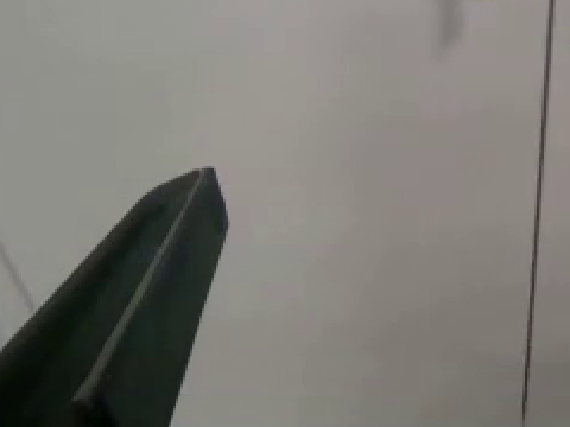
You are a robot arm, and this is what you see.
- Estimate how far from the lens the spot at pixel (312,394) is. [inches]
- 28.3 inches
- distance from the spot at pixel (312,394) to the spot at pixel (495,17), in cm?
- 40.7 centimeters
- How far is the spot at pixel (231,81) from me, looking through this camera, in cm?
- 50.3 centimeters
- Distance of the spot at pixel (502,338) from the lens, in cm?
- 62.7 centimeters
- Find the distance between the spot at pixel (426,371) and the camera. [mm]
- 672 millimeters
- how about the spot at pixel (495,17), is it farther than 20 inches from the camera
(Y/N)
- N
